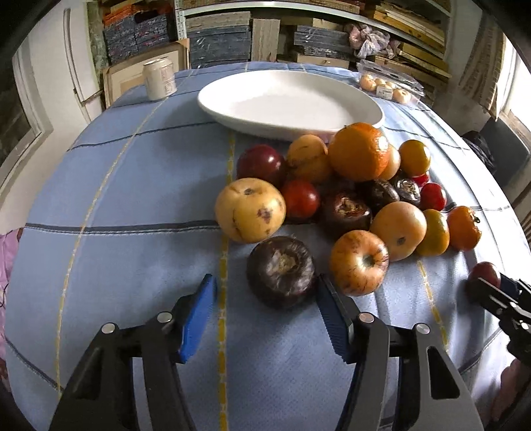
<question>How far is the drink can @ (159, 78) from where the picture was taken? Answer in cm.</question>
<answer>28 centimetres.</answer>
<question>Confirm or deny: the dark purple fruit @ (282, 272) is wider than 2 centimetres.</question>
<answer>Yes.</answer>
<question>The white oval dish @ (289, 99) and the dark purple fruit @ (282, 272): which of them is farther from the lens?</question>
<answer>The white oval dish.</answer>
